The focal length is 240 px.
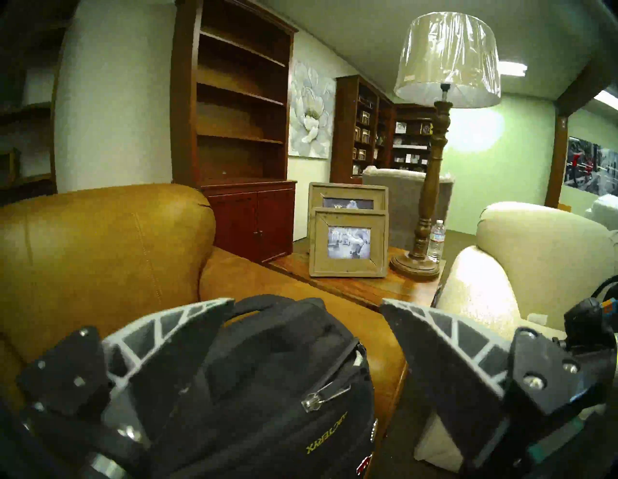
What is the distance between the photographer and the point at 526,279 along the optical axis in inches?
33.70

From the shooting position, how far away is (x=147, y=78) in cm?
127.8

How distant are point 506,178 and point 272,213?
3.83m

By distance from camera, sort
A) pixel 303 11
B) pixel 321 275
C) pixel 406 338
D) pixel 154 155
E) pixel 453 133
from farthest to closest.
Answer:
pixel 453 133 > pixel 303 11 > pixel 154 155 > pixel 321 275 > pixel 406 338

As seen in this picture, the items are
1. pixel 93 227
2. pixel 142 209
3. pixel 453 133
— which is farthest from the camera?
pixel 453 133

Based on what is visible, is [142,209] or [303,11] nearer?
[142,209]

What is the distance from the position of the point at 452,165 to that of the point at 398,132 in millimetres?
1101

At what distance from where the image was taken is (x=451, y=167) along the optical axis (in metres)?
3.81

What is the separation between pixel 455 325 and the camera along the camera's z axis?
0.08 metres

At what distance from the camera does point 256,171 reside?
2.19 m

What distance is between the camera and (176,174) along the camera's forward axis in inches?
60.70

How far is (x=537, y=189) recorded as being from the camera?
3069 millimetres

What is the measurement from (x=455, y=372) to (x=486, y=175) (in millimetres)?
4629

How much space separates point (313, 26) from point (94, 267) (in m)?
2.87

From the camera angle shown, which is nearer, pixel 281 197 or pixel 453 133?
pixel 281 197

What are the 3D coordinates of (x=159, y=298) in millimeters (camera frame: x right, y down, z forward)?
(-401, 165, 596)

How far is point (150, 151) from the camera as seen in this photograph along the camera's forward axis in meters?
1.44

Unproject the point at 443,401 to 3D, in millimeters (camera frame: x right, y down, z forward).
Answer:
(45, 53, 67)

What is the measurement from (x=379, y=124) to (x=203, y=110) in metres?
3.11

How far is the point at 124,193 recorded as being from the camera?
0.61 meters

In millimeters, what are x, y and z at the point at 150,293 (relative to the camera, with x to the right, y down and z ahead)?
(-415, 149, 581)

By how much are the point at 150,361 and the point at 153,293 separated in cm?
64.7

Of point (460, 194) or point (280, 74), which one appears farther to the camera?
point (460, 194)
